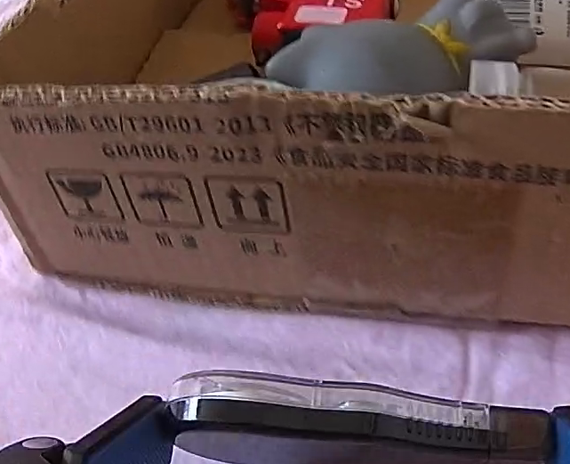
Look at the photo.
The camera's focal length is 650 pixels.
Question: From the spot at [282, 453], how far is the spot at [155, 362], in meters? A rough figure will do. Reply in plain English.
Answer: The vector from the spot at [282, 453] to the spot at [155, 362] has a length of 0.07 m.

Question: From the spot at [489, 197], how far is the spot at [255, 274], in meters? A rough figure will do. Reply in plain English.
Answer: The vector from the spot at [489, 197] to the spot at [255, 274] has a length of 0.07 m.

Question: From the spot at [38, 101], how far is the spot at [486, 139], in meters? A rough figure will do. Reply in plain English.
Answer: The vector from the spot at [38, 101] to the spot at [486, 139] has a length of 0.11 m.

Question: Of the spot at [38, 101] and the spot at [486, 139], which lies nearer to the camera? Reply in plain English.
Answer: Of the spot at [38, 101] and the spot at [486, 139], nearest the camera position is the spot at [486, 139].

